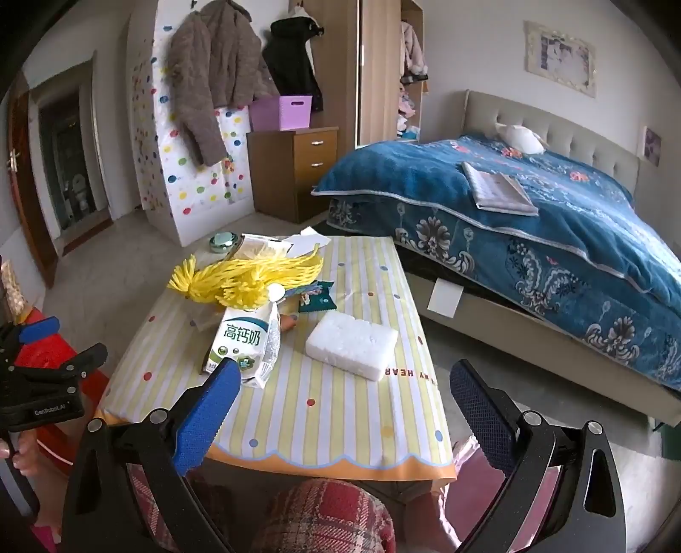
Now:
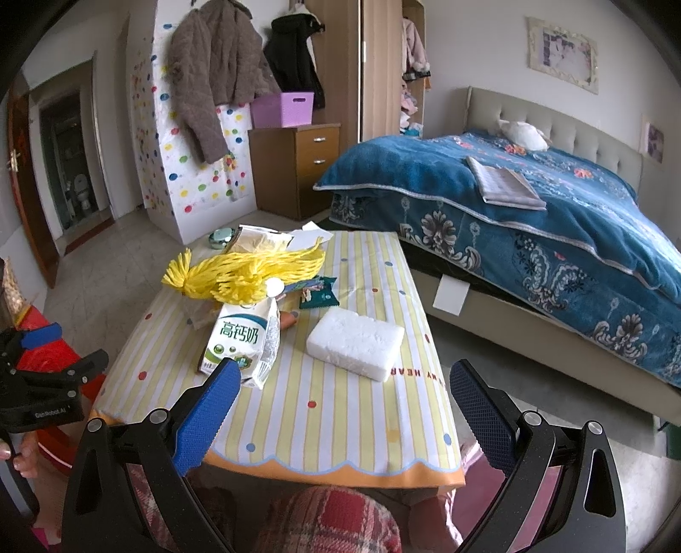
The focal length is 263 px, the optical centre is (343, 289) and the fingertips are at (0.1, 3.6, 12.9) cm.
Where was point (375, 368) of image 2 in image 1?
[370, 368]
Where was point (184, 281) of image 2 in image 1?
[189, 286]
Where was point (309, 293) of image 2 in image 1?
[308, 297]
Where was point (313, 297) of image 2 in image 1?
[311, 301]
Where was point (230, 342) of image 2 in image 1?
[233, 344]
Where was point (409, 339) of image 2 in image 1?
[403, 341]
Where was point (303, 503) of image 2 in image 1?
[302, 494]
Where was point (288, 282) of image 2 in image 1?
[288, 287]
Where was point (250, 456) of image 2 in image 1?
[253, 451]
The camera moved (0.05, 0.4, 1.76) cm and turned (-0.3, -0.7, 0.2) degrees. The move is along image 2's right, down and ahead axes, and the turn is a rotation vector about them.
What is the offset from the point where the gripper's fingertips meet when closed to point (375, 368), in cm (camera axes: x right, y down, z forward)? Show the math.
Same point in image 1: (370, 368)
Lens distortion: small
Without the rotation = (370, 368) rotated by (0.3, 0.7, -0.2) degrees = (373, 367)
Shift in x = 373 − 375 = -2 px, too small to triangulate
Depth ≈ 26.4 cm
Right of the camera ≈ 3.3 cm
Down from the camera ≈ 8.2 cm
From the fingertips = (right, down, depth) − fingertips = (3.3, 8.2, 26.4) − (0.1, 3.6, 12.9) = (3.2, 4.6, 13.5) cm
Would the fingertips close on that exact spot? no
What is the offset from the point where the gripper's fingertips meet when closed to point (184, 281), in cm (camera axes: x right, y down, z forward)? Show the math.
Same point in image 1: (189, 286)
Lens distortion: too large to triangulate
Depth ≈ 26.2 cm
Right of the camera ≈ -18.2 cm
Down from the camera ≈ -0.9 cm
From the fingertips = (right, down, depth) − fingertips = (-18.2, -0.9, 26.2) − (0.1, 3.6, 12.9) = (-18.3, -4.5, 13.3) cm
Would the fingertips close on that exact spot? no
